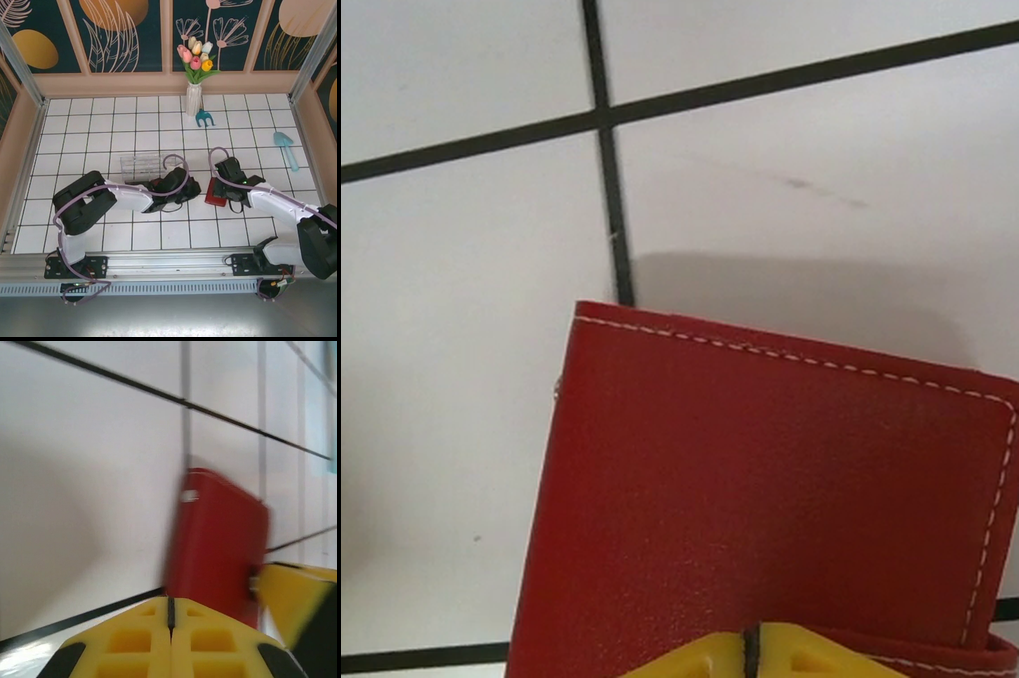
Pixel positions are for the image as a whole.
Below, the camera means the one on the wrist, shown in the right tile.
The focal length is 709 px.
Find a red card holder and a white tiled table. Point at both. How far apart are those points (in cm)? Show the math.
Red card holder: pixel (765, 492), depth ≈ 10.7 cm
White tiled table: pixel (381, 331), depth ≈ 14.3 cm
Offset across the image ≈ 8.2 cm
Depth offset = 14.3 − 10.7 = 3.6 cm
Straight-line distance = √(offset across the image² + depth offset²) = √(8.2² + 3.6²) = 9.0 cm
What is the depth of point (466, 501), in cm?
13.9
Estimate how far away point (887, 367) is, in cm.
10.6
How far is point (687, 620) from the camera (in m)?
0.109
